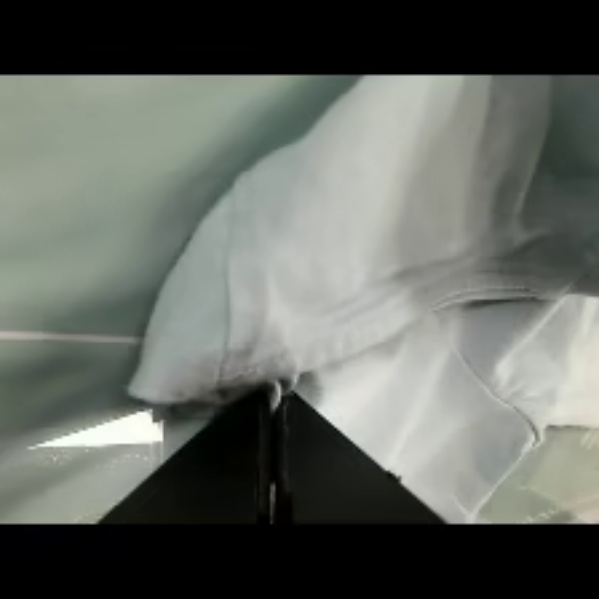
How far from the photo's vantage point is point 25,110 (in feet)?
0.331

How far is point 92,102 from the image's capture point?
0.348 ft

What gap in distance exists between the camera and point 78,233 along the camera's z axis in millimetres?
116

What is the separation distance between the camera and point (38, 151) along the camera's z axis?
105 millimetres

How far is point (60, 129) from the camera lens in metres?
0.105

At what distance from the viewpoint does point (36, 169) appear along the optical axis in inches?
4.19

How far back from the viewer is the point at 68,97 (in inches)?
4.08

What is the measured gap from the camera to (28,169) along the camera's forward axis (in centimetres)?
10.6
